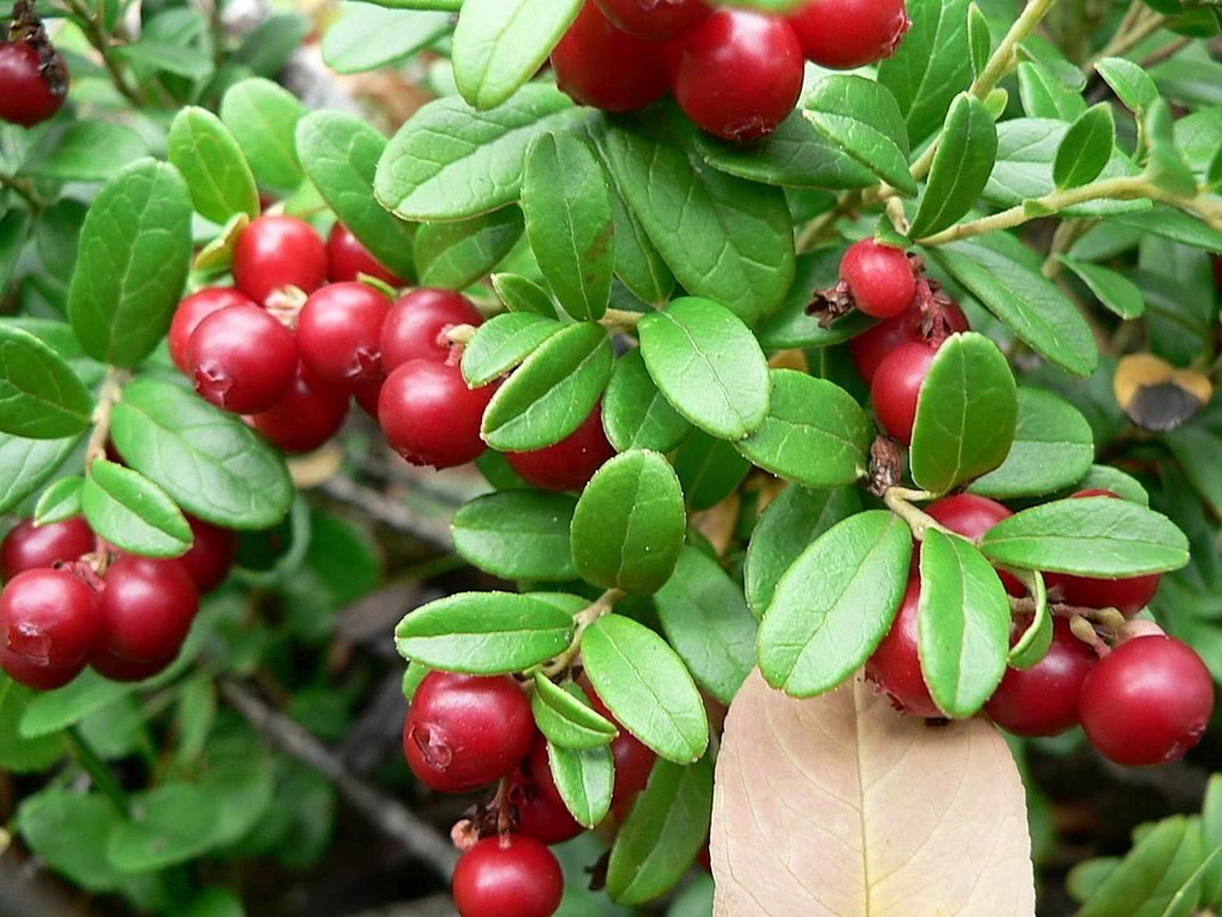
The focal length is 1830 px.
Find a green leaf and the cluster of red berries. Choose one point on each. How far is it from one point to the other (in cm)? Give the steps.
Green leaf: at (702, 215), depth ~ 11.3 cm
Cluster of red berries: at (1072, 672), depth ~ 10.8 cm
Gap across the image ~ 3.5 cm
Depth gap = 11.3 - 10.8 = 0.5 cm
Straight-line distance = sqrt(gap across the image**2 + depth gap**2) = sqrt(3.5**2 + 0.5**2) = 3.5 cm
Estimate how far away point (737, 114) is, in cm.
10.6
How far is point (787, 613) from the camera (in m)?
0.103
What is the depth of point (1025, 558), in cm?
10.4
